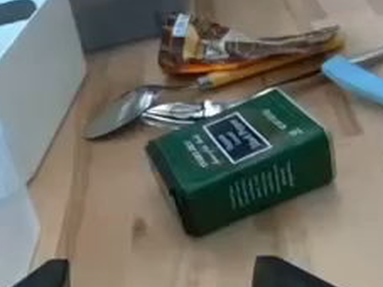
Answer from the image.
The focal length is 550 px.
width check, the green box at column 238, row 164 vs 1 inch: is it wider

Yes

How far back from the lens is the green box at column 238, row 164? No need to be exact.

Around 10 inches

